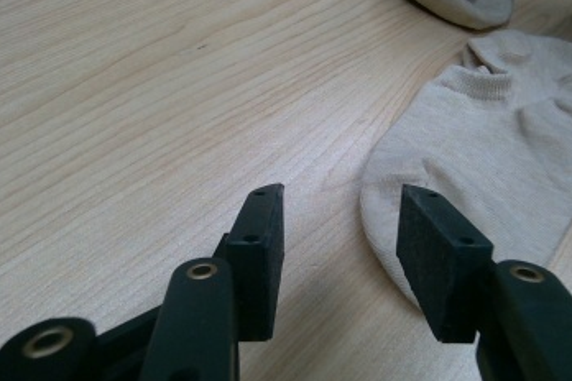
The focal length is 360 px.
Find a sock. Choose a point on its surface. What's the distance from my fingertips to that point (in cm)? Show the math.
Where the fingertips would meet: at (337, 217), depth ≈ 11.4 cm
Sock: at (497, 140), depth ≈ 16.6 cm
Ahead = object depth - fingertip depth = 16.6 - 11.4 = 5.2 cm
Right of the fingertips ≈ 7.9 cm
Down from the fingertips ≈ -3.3 cm
Distance = sqrt(ahead^2 + right^2 + down^2) = sqrt(5.2^2 + 7.9^2 + (-3.3)^2) = 10.0 cm
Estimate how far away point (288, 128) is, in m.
0.167
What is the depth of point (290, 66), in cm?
18.8
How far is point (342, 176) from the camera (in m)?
0.155
